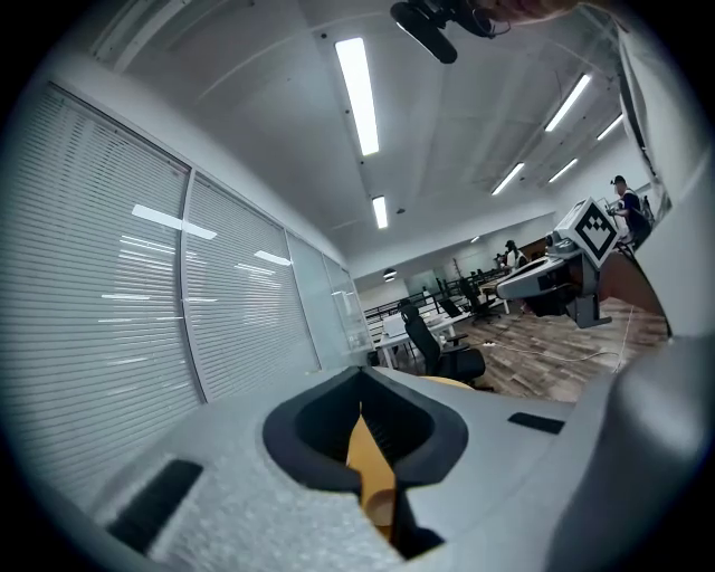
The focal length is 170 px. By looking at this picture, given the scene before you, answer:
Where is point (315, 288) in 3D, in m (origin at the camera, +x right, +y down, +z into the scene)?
(-0.525, 0.043, 2.132)

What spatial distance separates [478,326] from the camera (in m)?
3.24

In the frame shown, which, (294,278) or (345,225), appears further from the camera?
(345,225)

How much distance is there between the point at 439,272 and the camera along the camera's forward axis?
5276 mm

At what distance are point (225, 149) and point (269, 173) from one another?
0.76 m

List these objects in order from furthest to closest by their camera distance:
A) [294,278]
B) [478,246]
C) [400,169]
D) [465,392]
[478,246] → [400,169] → [294,278] → [465,392]

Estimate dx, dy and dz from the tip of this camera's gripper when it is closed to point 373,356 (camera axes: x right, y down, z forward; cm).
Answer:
(36.4, 149.3, 335.9)

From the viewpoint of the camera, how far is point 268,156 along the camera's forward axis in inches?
67.99

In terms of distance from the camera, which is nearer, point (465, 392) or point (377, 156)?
point (465, 392)

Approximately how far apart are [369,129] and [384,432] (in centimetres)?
203.9

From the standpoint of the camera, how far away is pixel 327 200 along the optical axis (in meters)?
3.22

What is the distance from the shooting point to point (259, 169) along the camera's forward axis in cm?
150.9

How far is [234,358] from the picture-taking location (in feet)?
2.44

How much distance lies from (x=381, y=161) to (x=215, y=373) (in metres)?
3.66

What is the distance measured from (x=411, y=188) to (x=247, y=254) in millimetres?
4004

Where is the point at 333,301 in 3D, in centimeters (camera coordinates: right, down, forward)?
(-36.2, 24.7, 263.3)

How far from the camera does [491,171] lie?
333.3cm

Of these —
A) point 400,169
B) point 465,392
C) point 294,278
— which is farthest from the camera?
point 400,169

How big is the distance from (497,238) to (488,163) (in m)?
2.77

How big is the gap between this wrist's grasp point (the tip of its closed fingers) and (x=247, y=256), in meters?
1.30

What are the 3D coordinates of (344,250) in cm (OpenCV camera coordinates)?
(-34.7, -102.1, 488.0)

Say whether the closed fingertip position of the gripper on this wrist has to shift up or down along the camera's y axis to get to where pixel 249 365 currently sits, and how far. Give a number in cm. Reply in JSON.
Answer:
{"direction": "down", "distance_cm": 40.9}

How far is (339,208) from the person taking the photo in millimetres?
3595

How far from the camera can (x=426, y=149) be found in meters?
2.57

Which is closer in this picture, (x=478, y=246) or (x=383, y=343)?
(x=383, y=343)

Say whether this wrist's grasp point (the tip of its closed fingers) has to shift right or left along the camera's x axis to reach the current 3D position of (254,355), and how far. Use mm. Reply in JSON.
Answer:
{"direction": "left", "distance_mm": 624}

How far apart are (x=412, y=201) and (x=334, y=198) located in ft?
7.58
